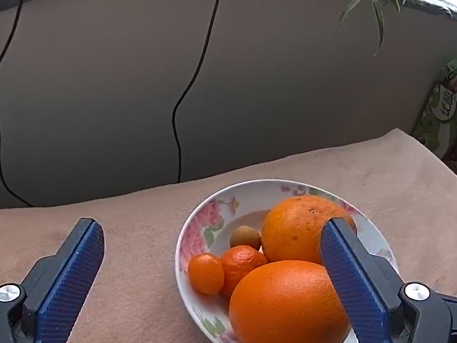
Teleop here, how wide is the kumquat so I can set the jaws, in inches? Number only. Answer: 1.0
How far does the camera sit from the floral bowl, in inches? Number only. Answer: 9.9
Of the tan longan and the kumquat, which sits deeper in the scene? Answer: tan longan
